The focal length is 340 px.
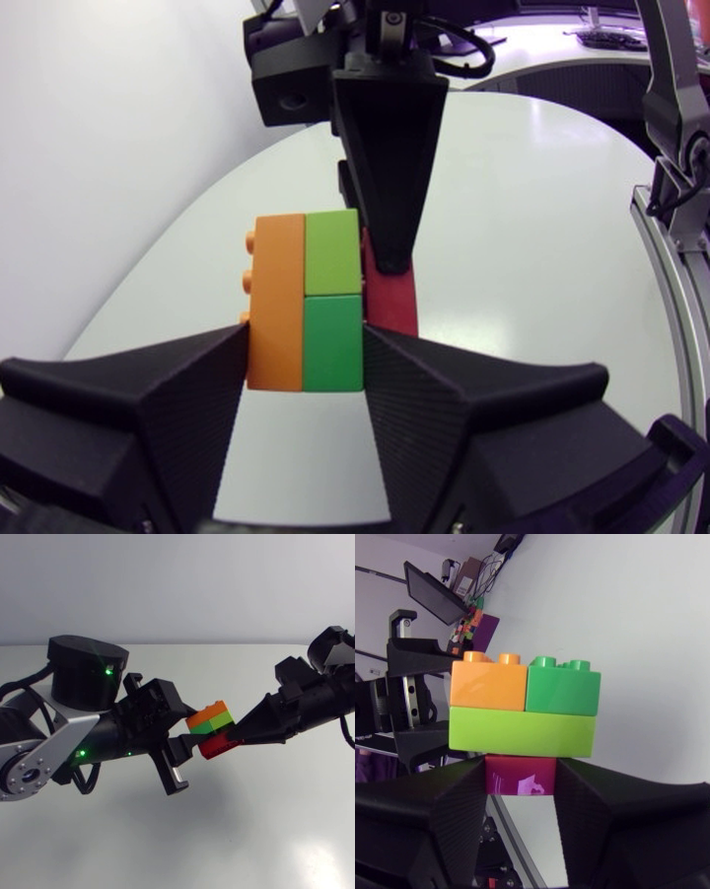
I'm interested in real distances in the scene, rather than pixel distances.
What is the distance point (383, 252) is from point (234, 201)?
0.614 metres

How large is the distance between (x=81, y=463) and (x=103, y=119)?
0.766m

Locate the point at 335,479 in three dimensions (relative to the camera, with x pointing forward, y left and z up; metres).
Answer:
(0.236, 0.009, -0.174)

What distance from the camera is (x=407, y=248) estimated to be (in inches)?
4.97

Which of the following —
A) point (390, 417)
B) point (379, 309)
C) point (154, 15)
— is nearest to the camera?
point (390, 417)

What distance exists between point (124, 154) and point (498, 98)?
2.811 ft

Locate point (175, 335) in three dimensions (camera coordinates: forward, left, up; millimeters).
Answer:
(410, 244, -100)

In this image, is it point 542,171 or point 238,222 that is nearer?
point 542,171

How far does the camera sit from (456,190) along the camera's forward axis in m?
0.464

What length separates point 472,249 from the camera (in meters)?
0.375

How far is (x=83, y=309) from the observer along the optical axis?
1.654ft

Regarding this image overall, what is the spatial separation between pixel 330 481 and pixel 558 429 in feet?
0.833

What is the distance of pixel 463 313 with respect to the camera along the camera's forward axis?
32.0 centimetres

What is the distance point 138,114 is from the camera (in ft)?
1.943

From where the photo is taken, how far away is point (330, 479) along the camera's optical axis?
236 mm

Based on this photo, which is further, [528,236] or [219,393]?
[528,236]

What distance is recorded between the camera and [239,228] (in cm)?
56.8

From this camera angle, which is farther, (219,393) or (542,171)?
(542,171)

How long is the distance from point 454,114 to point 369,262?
2.141ft

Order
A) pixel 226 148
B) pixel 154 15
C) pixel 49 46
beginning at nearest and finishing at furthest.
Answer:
pixel 49 46, pixel 154 15, pixel 226 148

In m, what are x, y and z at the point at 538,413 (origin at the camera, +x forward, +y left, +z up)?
(0.039, -0.027, -0.021)

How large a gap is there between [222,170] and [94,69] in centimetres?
46.6

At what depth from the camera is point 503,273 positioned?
1.105 ft
